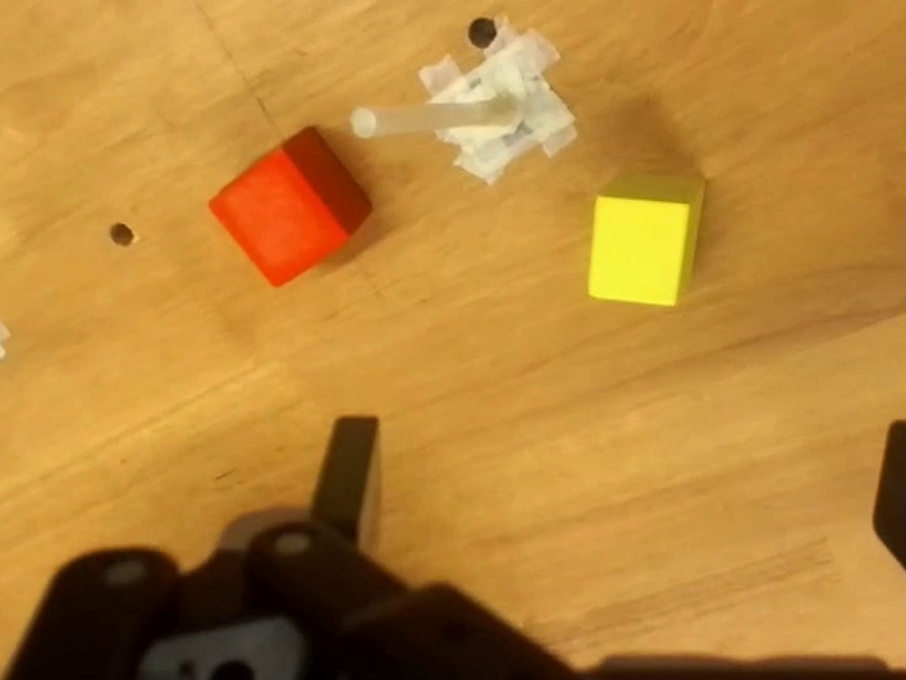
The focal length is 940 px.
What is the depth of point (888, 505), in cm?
15.9
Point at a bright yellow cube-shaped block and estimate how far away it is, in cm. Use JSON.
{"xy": [648, 206], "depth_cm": 28.4}
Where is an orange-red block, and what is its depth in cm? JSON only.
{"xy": [289, 206], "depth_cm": 30.9}
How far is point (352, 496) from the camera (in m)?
0.129
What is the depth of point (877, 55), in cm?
27.9
